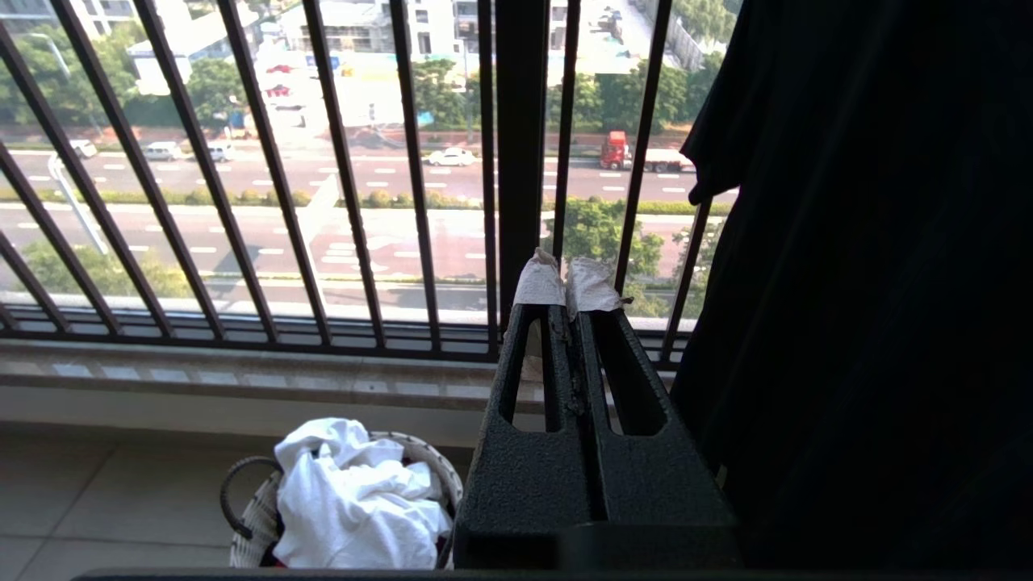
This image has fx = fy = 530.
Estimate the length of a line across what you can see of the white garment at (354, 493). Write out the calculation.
Real span ≈ 28.0 cm
Edge pixels: (278, 492), (441, 495)
Span in the image = √((441 − 278)² + (495 − 492)²) = 163 px
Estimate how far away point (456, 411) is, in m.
1.245
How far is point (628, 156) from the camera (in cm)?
92.5
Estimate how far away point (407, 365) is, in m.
1.255
